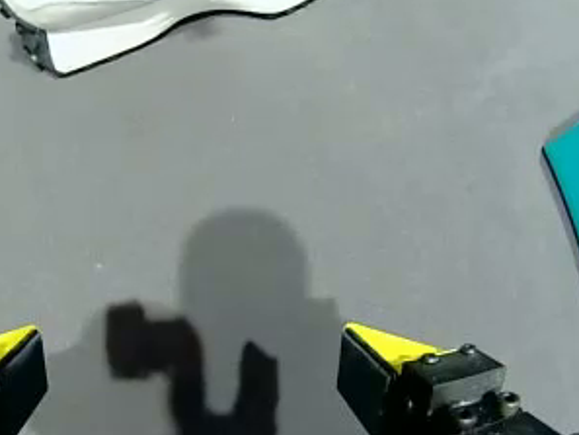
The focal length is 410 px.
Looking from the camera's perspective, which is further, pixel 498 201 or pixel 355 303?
pixel 498 201

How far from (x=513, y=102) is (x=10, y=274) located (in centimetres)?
40.3

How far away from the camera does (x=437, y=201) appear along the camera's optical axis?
274 millimetres

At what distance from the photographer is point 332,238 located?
0.817 ft

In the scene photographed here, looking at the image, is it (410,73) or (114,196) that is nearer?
(114,196)

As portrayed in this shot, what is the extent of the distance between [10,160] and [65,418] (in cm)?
16.0

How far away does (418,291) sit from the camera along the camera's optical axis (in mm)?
256

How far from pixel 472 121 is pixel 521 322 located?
0.514 feet

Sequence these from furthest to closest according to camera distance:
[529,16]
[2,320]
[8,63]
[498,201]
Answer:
[529,16]
[498,201]
[8,63]
[2,320]

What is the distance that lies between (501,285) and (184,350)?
0.732 ft

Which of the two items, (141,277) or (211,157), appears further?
(211,157)

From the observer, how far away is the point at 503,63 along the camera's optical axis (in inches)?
12.96

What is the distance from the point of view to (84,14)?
7.58 inches

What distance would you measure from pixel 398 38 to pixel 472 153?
106mm

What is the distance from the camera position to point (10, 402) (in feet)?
0.24

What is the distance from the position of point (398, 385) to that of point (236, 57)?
0.23 m

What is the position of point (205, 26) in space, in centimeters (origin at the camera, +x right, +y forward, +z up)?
(-5.4, 26.3, 13.4)

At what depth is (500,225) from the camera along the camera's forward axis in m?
0.28

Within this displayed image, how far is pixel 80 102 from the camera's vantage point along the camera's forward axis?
229 mm

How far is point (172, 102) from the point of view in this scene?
0.24 meters

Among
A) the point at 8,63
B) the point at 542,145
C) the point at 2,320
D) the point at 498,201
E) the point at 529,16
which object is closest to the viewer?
the point at 2,320

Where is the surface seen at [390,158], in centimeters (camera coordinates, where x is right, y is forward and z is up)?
(6.9, 27.2, 3.8)

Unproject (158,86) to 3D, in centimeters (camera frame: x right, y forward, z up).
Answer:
(-8.1, 24.4, 8.4)
